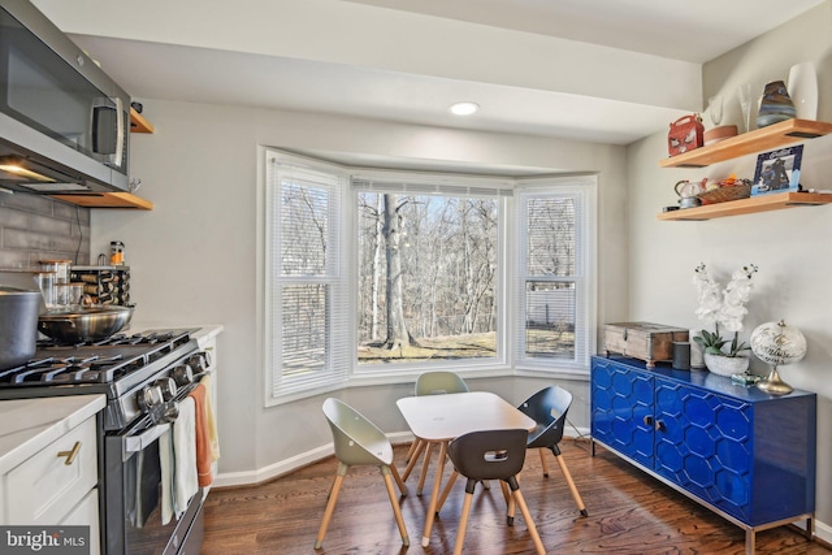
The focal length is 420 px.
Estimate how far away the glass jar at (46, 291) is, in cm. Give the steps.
Opposite edges: (42, 272), (51, 308)
Real span ≈ 17.4 cm
Span in pixels = √((51 − 42)² + (308 − 272)²) = 37 px
Depth = focal length × real span / span in pixels = 420 × 17.4 / 37 = 197.5 cm
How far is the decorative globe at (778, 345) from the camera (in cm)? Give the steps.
Opposite edges: (749, 342), (807, 342)
Real span ≈ 29.3 cm
Span in pixels = 807 − 749 = 58 px
Depth = focal length × real span / span in pixels = 420 × 29.3 / 58 = 212.2 cm
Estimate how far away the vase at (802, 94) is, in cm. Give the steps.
Opposite edges: (804, 62), (804, 119)
Real span ≈ 29.0 cm
Span in pixels = 119 − 62 = 57 px
Depth = focal length × real span / span in pixels = 420 × 29.0 / 57 = 213.7 cm
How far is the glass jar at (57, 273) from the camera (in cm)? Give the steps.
Opposite edges: (40, 272), (70, 272)
Real span ≈ 14.3 cm
Span in pixels = 70 − 40 = 30 px
Depth = focal length × real span / span in pixels = 420 × 14.3 / 30 = 200.2 cm
